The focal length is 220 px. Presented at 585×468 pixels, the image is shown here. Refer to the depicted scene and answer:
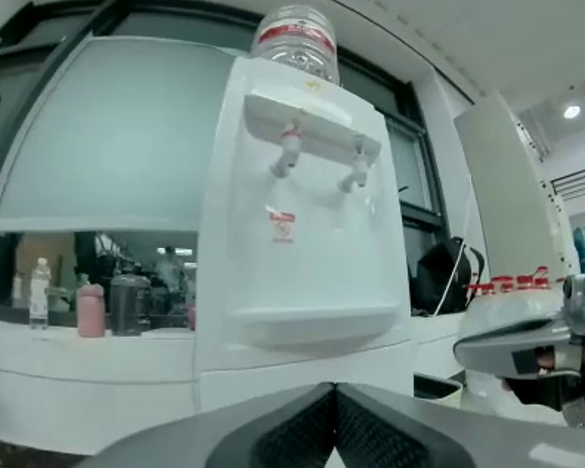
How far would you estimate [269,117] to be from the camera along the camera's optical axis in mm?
326

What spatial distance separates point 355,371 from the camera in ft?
0.765

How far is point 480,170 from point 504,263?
66.1 centimetres

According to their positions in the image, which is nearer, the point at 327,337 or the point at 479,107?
the point at 327,337

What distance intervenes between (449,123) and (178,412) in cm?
226.0

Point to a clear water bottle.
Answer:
[294, 42]

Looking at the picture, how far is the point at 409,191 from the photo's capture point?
1.452 m

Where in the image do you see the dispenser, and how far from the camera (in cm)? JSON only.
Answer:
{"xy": [297, 200], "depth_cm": 31.8}

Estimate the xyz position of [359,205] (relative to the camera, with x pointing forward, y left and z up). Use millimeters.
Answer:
(357, -108, 48)

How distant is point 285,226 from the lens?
0.297 meters

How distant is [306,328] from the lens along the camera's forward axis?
8.33 inches

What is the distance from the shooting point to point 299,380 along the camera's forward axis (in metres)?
0.208

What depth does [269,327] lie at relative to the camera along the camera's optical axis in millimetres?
206

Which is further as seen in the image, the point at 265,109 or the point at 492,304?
the point at 492,304

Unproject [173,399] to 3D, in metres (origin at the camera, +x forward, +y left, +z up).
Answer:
(0.403, 0.290, -0.360)

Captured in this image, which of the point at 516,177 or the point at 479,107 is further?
the point at 479,107

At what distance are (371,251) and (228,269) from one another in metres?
0.217

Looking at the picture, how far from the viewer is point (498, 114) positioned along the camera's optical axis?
1.085m

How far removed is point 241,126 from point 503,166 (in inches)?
63.31
